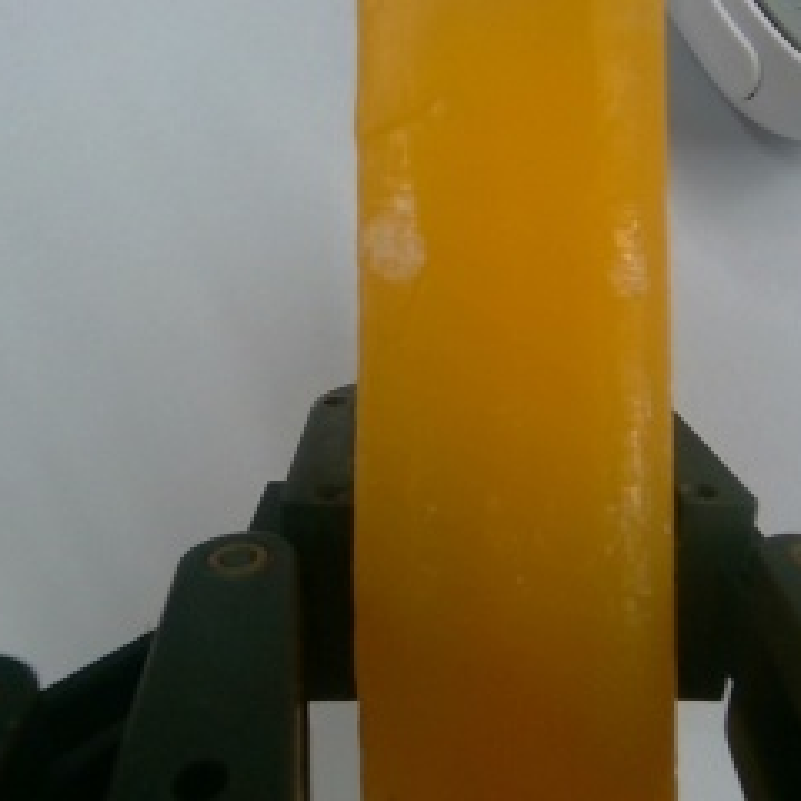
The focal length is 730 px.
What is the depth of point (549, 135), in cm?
7.0
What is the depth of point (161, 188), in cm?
22.0
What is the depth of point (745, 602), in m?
0.073
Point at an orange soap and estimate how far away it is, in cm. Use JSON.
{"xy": [515, 458], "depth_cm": 6.9}
